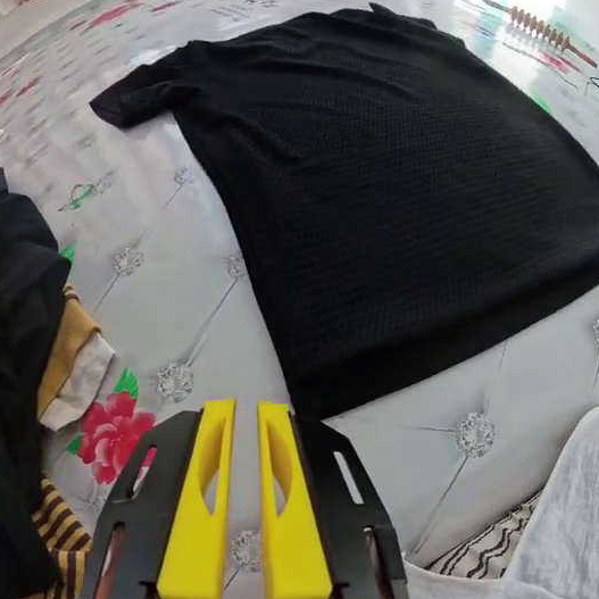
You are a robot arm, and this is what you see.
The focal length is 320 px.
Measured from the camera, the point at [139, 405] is 0.25m away.
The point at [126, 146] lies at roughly 0.42m from the camera.
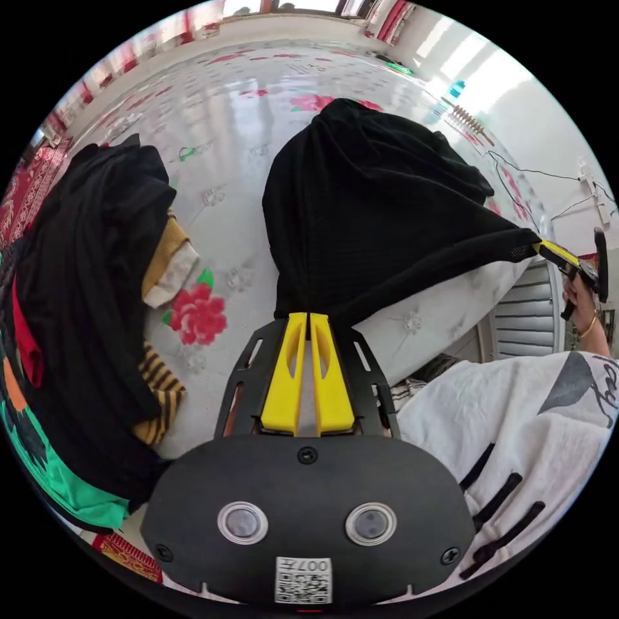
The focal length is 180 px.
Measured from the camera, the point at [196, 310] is 0.22m away.
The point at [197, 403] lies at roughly 0.21m from the camera.
